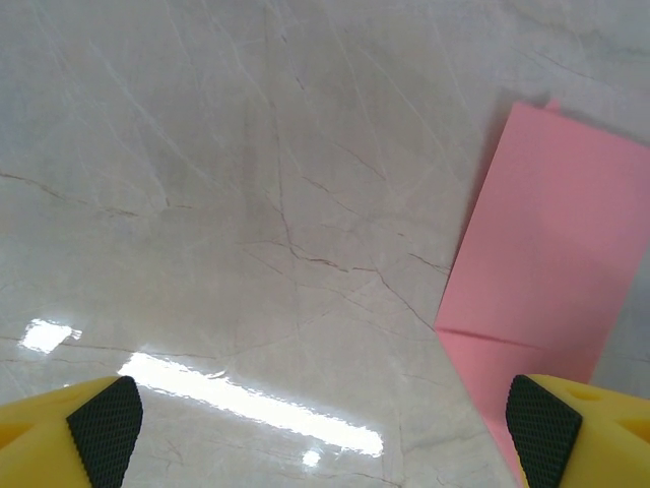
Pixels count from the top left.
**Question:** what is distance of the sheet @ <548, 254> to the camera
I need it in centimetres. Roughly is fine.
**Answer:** I'd say 18 cm.

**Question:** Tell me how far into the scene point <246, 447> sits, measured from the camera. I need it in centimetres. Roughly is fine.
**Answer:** 16 cm or so.

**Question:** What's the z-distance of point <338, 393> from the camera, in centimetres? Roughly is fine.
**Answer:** Somewhere near 17 cm.

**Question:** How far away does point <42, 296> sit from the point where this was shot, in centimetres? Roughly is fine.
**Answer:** Roughly 13 cm.

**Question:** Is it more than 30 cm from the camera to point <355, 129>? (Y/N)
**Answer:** N.

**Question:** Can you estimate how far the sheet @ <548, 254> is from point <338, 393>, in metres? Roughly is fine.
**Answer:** Roughly 0.11 m.

